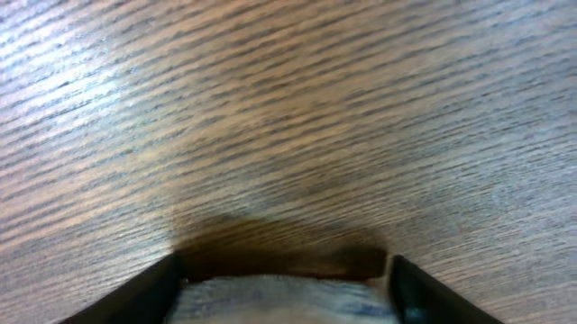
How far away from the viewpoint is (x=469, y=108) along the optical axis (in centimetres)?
8.0

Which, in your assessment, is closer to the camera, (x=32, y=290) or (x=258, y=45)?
(x=258, y=45)

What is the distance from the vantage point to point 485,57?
75 millimetres

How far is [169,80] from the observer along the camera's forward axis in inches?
2.97

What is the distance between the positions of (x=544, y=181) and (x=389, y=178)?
49 millimetres

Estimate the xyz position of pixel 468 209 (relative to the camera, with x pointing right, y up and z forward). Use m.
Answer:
(0.058, -0.015, 0.092)

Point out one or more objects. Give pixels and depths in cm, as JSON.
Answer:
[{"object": "packet", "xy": [284, 301], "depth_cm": 8.7}]

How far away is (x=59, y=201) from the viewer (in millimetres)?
88

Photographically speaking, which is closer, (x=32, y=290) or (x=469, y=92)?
(x=469, y=92)

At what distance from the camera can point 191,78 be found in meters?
0.08

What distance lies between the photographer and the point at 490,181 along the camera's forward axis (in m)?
0.09

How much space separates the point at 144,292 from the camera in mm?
69

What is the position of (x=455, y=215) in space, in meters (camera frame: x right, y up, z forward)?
(0.054, -0.017, 0.093)

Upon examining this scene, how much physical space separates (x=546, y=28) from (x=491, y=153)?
0.03 meters

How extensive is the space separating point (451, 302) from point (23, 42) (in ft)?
0.38

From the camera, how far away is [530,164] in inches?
3.42

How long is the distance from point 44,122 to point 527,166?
0.457 feet

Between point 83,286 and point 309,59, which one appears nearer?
point 309,59
